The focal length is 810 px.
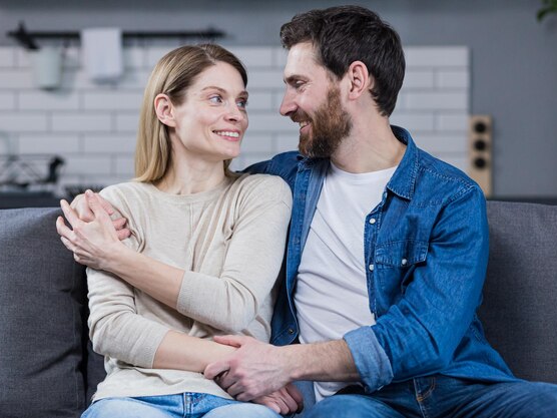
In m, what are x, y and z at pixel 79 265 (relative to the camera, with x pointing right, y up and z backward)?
(-0.47, -0.13, -1.92)

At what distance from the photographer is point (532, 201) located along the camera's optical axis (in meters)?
2.19

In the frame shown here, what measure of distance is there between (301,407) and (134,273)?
0.43 meters

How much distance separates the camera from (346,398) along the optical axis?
1.52 m

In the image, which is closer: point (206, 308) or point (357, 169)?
point (206, 308)

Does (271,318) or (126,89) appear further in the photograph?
(126,89)

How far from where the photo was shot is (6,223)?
189 cm

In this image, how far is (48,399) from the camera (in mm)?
1826

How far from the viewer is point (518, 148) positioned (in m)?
4.44

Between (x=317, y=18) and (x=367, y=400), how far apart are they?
90 centimetres

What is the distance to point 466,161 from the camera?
14.4ft

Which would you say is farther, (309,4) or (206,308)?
(309,4)

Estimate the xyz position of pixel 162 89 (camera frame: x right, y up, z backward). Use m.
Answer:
(-0.25, 0.26, -1.77)

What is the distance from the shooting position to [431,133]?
14.2 feet

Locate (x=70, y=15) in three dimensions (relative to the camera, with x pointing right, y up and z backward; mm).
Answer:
(-1138, 1058, -4430)

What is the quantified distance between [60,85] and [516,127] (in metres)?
2.49

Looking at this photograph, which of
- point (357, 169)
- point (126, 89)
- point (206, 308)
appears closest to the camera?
point (206, 308)

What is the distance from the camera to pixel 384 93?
1.92 m

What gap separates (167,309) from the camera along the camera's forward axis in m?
1.64

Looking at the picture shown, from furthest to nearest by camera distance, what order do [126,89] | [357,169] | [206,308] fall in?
[126,89], [357,169], [206,308]

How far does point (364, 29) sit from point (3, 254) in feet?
3.23

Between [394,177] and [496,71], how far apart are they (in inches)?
115

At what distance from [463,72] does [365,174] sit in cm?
275
